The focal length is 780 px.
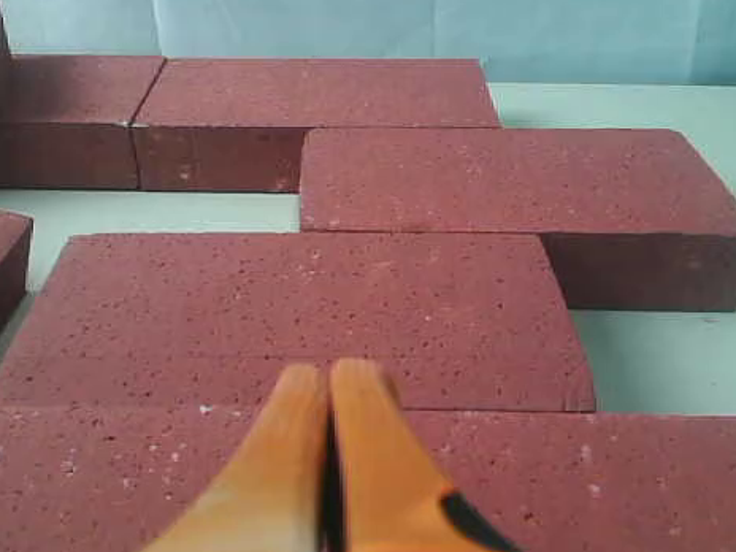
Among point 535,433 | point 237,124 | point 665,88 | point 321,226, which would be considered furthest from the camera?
point 665,88

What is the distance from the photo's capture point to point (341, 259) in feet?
1.246

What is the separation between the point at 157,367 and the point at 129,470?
5.1 centimetres

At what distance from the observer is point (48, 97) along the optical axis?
527mm

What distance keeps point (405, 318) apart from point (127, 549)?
148 mm

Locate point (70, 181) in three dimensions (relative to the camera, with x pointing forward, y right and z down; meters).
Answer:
(0.520, -0.201, -0.064)

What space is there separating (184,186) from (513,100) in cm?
29.4

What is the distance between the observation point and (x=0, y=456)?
0.278 meters

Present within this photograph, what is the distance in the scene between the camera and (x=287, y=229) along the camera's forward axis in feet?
1.595

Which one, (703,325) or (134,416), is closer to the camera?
(134,416)

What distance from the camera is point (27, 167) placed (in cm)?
51.4

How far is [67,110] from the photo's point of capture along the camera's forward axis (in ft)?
1.673

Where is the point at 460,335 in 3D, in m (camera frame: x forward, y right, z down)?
(0.339, 0.039, 0.025)

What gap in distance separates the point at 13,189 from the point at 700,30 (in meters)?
0.569

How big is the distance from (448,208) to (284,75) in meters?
0.213

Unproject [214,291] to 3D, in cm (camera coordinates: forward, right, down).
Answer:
(35.6, -7.0, 0.7)

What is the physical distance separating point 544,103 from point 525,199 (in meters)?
0.252

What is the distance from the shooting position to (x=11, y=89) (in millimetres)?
531

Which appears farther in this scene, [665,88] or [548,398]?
[665,88]

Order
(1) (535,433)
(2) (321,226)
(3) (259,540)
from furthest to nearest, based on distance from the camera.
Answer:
(2) (321,226), (1) (535,433), (3) (259,540)

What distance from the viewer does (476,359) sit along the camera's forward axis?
0.327 metres

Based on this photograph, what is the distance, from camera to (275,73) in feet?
1.857

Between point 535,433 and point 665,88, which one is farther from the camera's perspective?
point 665,88
